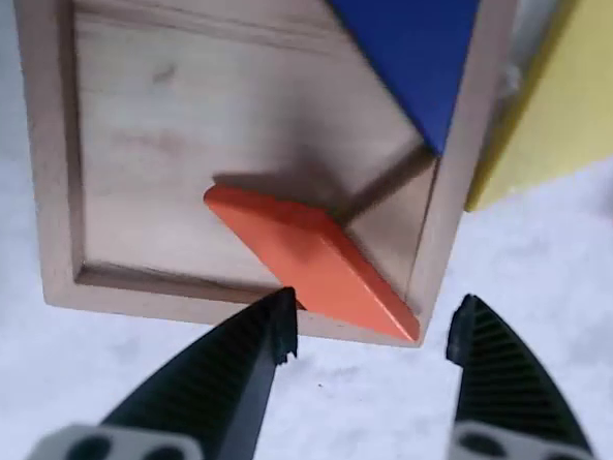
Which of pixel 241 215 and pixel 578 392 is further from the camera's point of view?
pixel 578 392

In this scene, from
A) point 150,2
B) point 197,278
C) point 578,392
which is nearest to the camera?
point 150,2

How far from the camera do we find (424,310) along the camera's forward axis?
166mm

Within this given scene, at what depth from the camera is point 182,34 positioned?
0.123 m

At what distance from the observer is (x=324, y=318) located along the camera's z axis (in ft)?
0.523

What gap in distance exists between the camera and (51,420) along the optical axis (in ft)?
0.583

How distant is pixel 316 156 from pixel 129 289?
7.3 centimetres

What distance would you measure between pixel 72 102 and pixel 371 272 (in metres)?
0.101

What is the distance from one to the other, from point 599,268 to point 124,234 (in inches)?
6.50

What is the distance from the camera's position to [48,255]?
0.145m

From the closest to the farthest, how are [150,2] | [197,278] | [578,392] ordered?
1. [150,2]
2. [197,278]
3. [578,392]

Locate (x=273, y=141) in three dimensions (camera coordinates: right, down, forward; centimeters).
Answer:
(-1.0, -2.6, 13.7)

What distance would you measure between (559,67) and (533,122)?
0.052ft

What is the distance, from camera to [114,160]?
13.6cm

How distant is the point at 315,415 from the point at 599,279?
0.119 m

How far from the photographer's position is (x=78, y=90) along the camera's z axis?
0.127m

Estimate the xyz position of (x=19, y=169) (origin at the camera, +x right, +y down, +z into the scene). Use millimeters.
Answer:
(-84, -18, 136)

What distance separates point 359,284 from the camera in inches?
5.81

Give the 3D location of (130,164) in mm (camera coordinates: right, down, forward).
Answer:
(-51, -19, 137)

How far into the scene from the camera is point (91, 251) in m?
0.147

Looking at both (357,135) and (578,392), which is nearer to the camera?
(357,135)

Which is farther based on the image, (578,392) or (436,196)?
(578,392)

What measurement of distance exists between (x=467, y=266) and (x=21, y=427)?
0.176 metres
